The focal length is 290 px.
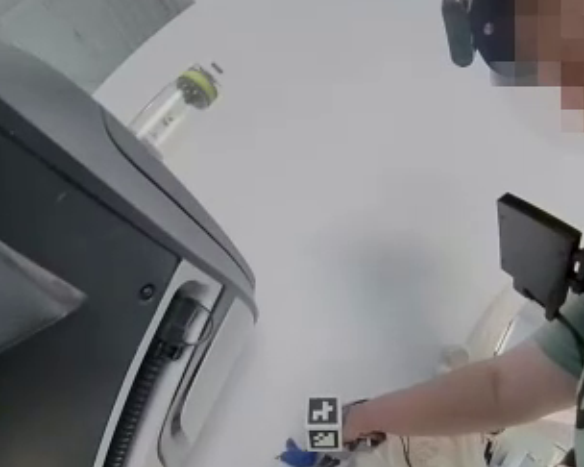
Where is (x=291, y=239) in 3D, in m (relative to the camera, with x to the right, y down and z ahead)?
(-0.003, 0.014, 0.770)

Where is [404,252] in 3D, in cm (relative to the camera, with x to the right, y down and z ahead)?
(27.4, 3.8, 68.5)

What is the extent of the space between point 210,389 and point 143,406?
0.560ft

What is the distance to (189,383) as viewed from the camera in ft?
0.97

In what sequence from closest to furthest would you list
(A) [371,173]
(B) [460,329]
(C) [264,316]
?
1. (B) [460,329]
2. (C) [264,316]
3. (A) [371,173]

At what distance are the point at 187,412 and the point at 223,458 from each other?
384mm

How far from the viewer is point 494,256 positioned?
62.9cm

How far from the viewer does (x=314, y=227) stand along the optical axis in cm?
77.0

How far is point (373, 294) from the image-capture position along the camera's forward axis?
654 millimetres

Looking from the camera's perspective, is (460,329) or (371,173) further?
(371,173)

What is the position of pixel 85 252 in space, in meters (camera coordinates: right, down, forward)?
(-0.118, 0.004, 0.152)

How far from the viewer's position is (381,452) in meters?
0.46

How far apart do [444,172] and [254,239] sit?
21.80 inches

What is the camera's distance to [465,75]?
3.102 ft

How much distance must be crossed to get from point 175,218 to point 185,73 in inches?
11.25

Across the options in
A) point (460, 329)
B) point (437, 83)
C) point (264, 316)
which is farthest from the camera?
point (437, 83)

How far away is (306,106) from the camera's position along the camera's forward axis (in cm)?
98.7

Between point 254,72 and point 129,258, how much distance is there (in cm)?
116.8

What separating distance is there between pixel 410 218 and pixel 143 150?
2.140 ft

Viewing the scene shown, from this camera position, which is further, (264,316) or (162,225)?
(264,316)

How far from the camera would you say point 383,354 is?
58.5cm

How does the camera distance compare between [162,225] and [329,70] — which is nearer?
[162,225]

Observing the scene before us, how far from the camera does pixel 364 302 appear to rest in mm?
651
